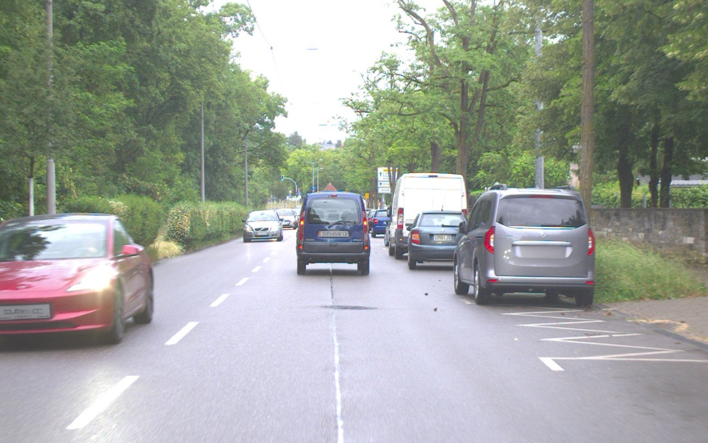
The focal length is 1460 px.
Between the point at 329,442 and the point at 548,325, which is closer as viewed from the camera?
the point at 329,442

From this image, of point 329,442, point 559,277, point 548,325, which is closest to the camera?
point 329,442

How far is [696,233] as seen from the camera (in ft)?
112

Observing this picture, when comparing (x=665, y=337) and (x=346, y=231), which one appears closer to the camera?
(x=665, y=337)

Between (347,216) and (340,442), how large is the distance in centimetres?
2182

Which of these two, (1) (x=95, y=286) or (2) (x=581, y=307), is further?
(2) (x=581, y=307)

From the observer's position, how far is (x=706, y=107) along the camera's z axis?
32.9m

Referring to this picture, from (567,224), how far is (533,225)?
20.3 inches

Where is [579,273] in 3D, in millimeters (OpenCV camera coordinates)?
(3385, 770, 21928)

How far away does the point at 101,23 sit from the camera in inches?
2552

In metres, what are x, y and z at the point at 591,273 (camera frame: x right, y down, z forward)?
(3.58, 0.77, 21.97)

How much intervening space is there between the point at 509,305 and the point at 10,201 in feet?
99.8

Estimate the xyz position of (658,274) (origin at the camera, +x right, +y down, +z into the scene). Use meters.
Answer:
(4.86, 0.84, 23.19)

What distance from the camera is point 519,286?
72.1 ft

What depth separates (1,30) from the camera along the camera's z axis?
47.1 metres

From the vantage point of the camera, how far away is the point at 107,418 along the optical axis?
405 inches

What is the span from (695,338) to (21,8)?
35.9 metres

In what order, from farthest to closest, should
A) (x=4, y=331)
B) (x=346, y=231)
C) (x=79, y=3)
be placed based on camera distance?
(x=79, y=3), (x=346, y=231), (x=4, y=331)

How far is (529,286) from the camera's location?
21866 mm

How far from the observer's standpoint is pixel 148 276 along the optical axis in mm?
17446

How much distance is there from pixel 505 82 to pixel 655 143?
59.4 feet

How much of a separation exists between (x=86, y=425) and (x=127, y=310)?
20.3 ft

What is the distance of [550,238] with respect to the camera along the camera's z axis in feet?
71.7
